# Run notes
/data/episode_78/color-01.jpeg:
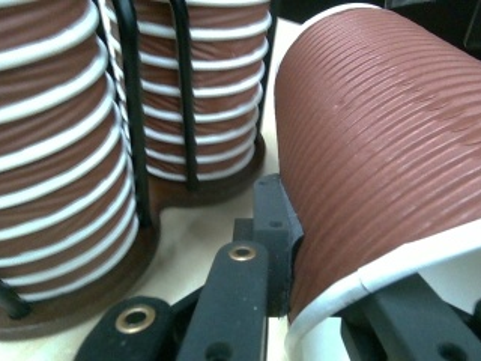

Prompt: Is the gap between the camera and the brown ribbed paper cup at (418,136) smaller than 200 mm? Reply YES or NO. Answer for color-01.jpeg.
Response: YES

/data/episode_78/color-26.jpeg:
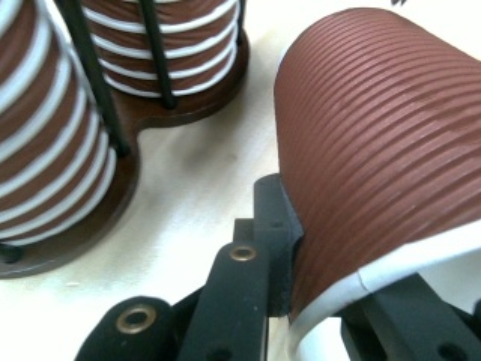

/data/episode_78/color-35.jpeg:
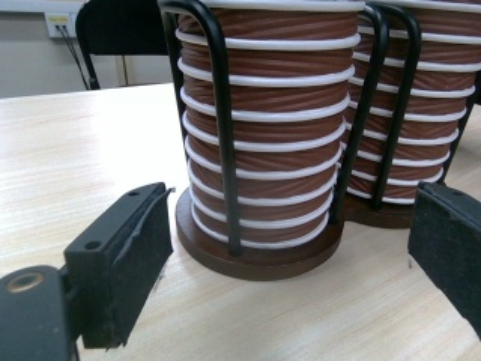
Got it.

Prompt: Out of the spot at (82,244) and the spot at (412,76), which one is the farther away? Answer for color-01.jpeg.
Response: spot at (82,244)

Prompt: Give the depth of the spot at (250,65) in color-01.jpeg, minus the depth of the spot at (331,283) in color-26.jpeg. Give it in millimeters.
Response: 105

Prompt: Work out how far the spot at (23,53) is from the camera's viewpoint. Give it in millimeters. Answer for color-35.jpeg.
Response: 1308

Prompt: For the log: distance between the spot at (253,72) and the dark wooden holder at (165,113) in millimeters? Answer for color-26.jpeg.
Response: 68

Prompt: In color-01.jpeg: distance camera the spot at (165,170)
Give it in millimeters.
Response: 202

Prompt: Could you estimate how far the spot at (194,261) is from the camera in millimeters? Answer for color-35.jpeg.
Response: 187

